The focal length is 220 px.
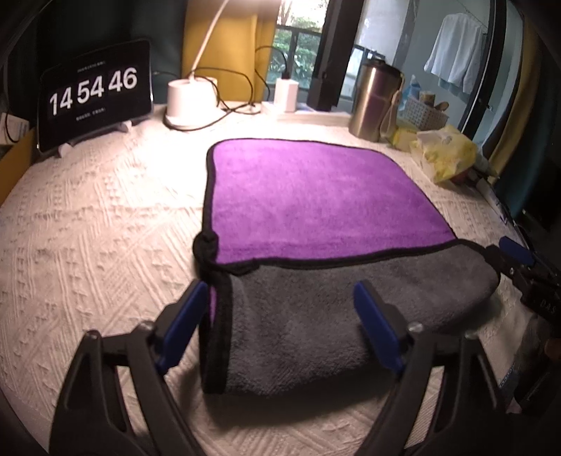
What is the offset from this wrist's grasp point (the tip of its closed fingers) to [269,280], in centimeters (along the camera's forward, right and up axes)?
(0.5, -0.5, 0.1)

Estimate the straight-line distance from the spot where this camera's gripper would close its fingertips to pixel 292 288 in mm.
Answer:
11

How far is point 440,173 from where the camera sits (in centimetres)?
29.4

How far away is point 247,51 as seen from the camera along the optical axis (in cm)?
29.2

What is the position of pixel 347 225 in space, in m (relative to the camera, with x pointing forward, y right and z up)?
(0.194, 0.065, 0.002)

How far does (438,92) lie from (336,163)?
2.505m

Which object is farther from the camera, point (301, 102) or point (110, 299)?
point (301, 102)

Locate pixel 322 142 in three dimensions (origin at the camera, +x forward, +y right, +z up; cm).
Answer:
(31.7, 7.0, 13.4)

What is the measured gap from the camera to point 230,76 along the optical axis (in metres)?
0.330

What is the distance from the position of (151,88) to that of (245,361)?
43.6 centimetres

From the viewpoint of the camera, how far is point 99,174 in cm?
19.4

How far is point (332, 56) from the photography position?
0.420 m

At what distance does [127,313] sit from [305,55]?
230.8 cm

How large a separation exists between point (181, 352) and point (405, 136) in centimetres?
48.8

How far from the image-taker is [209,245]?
5.88 inches

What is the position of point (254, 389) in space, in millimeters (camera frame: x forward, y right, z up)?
(83, -12, -79)

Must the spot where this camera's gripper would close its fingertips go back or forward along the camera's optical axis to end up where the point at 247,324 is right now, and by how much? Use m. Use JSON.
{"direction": "back", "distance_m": 0.020}

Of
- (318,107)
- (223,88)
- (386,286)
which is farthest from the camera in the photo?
(318,107)

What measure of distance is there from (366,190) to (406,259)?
0.103 meters

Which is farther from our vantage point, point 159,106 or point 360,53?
point 360,53

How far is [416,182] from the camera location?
29.9 centimetres

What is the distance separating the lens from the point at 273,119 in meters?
0.356

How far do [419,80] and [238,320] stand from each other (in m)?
2.733

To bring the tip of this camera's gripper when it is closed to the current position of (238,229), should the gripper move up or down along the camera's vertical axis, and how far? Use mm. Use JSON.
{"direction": "up", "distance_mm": 33}

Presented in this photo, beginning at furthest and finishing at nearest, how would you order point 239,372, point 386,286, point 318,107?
point 318,107 > point 386,286 > point 239,372

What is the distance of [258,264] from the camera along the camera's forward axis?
0.469 ft

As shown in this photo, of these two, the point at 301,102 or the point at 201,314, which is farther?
the point at 301,102
